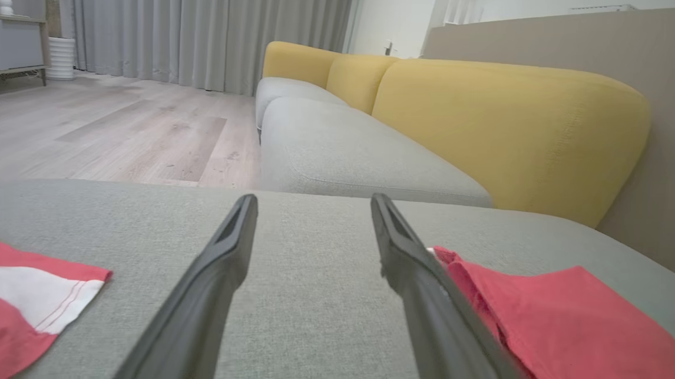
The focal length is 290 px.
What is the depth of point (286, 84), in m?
2.06
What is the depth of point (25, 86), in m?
2.08
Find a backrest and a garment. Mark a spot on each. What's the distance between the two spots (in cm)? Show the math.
Backrest: at (538, 128), depth ≈ 69.2 cm
Garment: at (575, 332), depth ≈ 20.3 cm
Gap across the image ≈ 43.6 cm
Depth gap = 69.2 - 20.3 = 48.9 cm
Straight-line distance = sqrt(gap across the image^2 + depth gap^2) = sqrt(43.6^2 + 48.9^2) = 65.5 cm
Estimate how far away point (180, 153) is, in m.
1.47
